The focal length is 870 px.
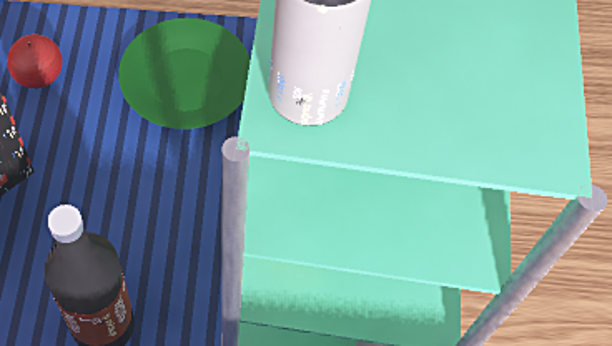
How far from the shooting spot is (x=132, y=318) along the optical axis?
101.2 centimetres

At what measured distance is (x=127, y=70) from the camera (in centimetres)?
117.7

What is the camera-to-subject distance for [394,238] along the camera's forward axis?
731 mm

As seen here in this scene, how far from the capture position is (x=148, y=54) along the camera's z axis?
1204 mm

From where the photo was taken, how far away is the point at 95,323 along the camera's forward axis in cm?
91.4
